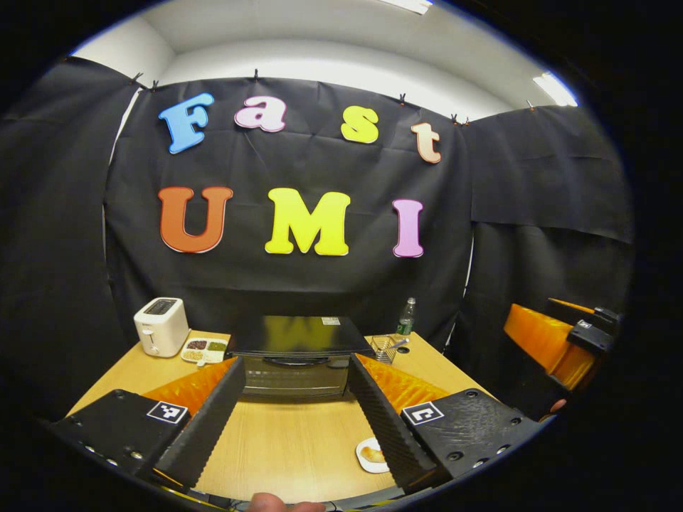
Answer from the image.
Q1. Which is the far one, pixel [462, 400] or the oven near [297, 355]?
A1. the oven near [297, 355]

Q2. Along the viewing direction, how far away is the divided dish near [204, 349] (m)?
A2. 0.535 m

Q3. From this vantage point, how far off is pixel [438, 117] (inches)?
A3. 38.4 in

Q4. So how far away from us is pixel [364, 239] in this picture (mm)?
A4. 911 mm

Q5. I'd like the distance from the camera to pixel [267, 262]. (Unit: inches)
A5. 31.9 in

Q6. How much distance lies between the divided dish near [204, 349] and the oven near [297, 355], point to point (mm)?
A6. 374 mm

